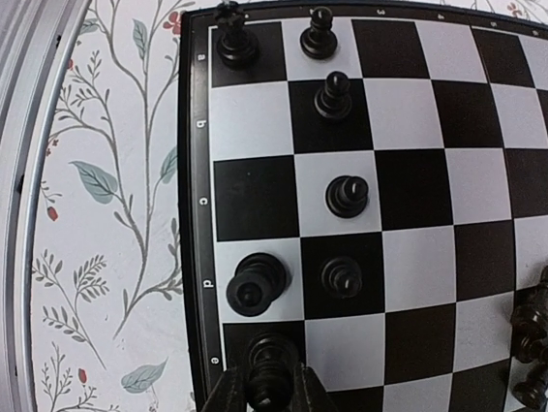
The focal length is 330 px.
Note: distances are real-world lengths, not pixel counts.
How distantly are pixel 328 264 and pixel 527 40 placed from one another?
16.2 centimetres

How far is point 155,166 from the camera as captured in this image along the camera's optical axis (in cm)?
14.5

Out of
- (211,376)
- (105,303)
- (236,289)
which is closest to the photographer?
(236,289)

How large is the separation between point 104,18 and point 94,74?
39mm

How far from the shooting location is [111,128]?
0.487 ft

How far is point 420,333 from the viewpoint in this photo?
0.383ft

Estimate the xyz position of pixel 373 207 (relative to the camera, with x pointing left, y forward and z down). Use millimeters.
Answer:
(-38, 122, 1)

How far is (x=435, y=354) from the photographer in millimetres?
115

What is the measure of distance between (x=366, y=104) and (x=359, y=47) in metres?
0.03

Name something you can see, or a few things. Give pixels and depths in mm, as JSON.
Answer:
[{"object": "metal rail", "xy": [10, 224], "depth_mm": 147}]

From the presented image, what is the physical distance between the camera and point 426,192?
0.12m

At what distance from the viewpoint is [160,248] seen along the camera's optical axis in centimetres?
14.2

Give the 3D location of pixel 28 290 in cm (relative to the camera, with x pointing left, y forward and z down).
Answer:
(13.6, 14.4, 4.6)

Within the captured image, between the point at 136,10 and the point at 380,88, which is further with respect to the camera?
the point at 136,10

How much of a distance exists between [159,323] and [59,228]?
2.84 inches

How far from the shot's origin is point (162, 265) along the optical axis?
14.1cm

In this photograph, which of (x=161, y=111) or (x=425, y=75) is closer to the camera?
(x=425, y=75)

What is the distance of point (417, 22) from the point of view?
129 mm
